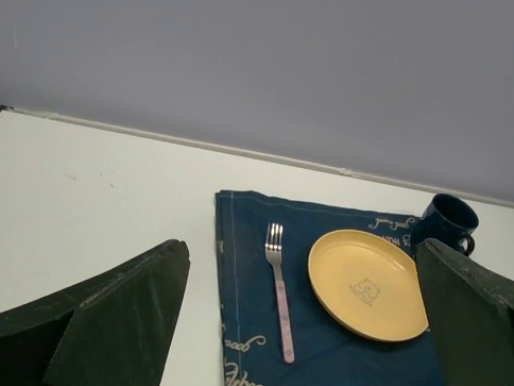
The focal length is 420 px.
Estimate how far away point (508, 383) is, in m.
0.081
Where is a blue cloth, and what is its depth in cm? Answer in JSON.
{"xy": [344, 374], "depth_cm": 49.3}
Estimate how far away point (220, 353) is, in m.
0.464
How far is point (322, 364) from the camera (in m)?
0.494
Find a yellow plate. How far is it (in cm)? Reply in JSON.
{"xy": [363, 279], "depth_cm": 62.6}
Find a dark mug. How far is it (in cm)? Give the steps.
Location: (448, 220)
Edges: (417, 224), (478, 225)
Span in pixels = √((478 − 417)² + (225 − 224)²) = 61 px
Actual span ≈ 10.4 cm
Depth = focal length × actual span ÷ span in pixels = 420 × 10.4 ÷ 61 = 71.6 cm
